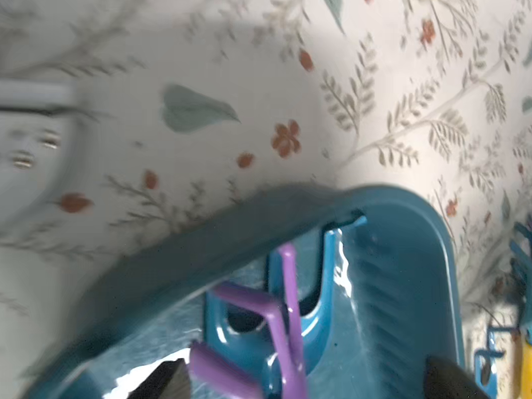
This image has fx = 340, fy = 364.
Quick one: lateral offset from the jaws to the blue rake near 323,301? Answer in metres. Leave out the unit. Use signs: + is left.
-0.013
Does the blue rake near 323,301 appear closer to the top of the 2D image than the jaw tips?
yes
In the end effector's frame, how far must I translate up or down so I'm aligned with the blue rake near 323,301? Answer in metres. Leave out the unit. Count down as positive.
0.052
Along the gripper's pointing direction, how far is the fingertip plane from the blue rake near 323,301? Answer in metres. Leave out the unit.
0.079
